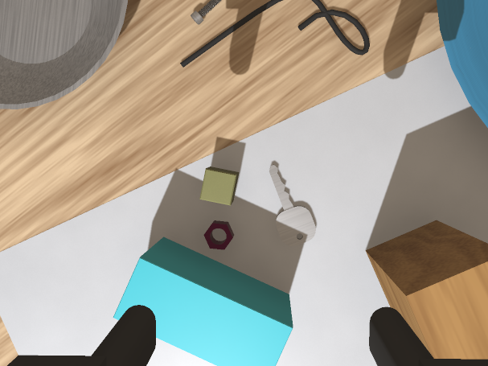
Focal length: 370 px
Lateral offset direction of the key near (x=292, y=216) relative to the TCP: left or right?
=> That's right.
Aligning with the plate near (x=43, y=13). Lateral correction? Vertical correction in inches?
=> 5.6 inches left and 5.8 inches up, roughly.
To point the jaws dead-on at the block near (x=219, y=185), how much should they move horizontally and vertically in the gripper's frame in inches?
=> You'd go 1.0 inches left and 1.5 inches up.
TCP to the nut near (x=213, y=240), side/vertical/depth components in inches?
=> 1.2 inches left, 0.1 inches up and 4.1 inches forward in the gripper frame.
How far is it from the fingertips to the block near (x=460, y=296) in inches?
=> 3.7 inches.
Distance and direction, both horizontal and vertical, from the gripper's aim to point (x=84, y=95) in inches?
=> Jog 4.6 inches left and 3.7 inches up.
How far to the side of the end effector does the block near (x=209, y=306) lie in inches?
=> 1.1 inches left to line up with the block near (x=209, y=306).
